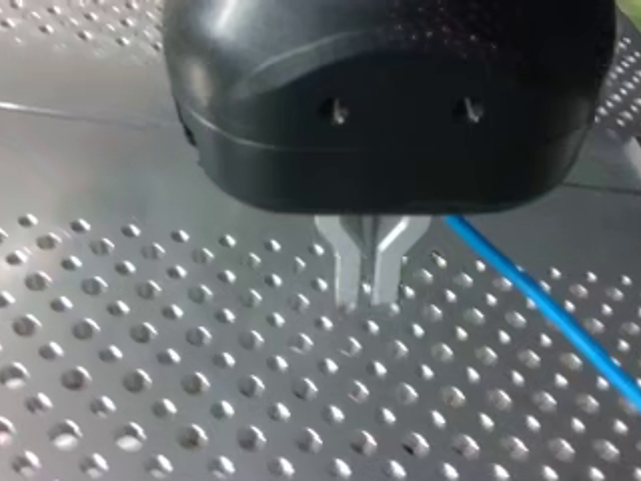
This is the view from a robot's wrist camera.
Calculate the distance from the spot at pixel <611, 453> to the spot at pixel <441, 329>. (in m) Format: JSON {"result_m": 0.081}
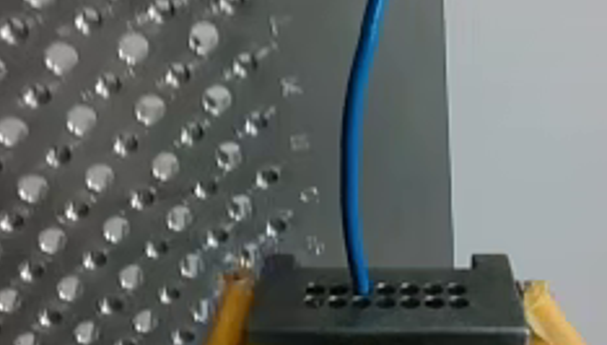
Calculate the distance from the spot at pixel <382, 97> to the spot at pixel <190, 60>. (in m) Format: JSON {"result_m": 0.060}
